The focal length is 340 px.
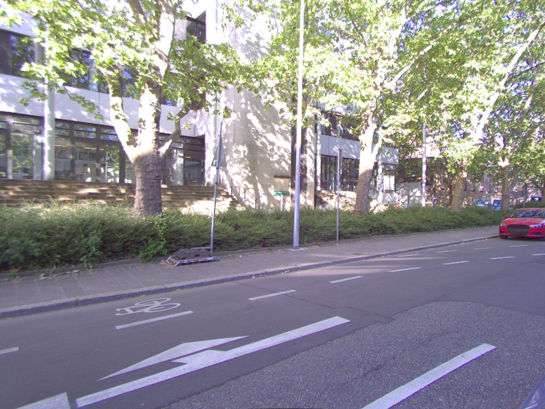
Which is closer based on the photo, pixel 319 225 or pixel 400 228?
pixel 319 225

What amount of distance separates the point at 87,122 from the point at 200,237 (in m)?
13.8

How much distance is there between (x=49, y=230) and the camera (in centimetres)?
717

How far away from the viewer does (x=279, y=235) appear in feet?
34.6

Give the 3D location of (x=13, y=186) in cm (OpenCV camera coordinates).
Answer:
(-962, -65, 1311)

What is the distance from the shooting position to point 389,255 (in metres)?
9.99

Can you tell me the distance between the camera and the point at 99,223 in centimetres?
759

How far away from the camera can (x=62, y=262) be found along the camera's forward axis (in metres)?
7.13

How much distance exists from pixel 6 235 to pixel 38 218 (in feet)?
2.32

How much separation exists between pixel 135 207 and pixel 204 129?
1335cm

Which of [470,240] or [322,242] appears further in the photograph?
[470,240]

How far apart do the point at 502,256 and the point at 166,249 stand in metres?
9.24

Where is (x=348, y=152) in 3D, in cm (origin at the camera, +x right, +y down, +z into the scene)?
(716, -474, 3150)

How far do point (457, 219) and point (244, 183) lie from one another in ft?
38.8

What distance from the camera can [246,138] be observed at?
19.2 m

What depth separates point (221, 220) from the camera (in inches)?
424

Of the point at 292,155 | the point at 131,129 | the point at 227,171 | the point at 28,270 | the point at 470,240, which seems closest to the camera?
the point at 28,270

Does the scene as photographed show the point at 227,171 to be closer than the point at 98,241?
No

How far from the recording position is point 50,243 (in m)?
7.03

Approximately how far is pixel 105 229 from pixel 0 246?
1.76 m

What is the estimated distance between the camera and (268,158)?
20.0 meters

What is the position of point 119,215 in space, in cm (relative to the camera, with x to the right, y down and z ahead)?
(-379, 26, 860)

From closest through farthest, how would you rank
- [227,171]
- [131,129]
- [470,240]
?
[131,129] < [470,240] < [227,171]
